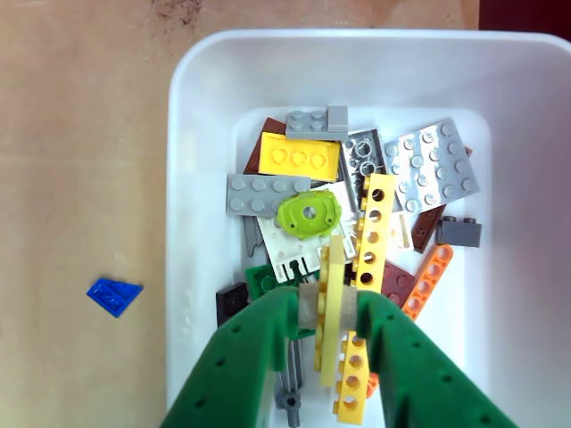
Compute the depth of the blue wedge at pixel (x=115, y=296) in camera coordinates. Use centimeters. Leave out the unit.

23.8

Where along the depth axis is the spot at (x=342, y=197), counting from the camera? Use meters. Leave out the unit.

0.206

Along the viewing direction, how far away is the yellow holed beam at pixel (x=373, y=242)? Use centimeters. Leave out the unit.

19.8

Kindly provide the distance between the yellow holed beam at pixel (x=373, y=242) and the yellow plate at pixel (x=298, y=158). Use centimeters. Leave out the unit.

7.3

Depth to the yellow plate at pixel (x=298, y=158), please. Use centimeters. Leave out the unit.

20.6

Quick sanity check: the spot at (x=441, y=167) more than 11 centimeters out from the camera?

yes

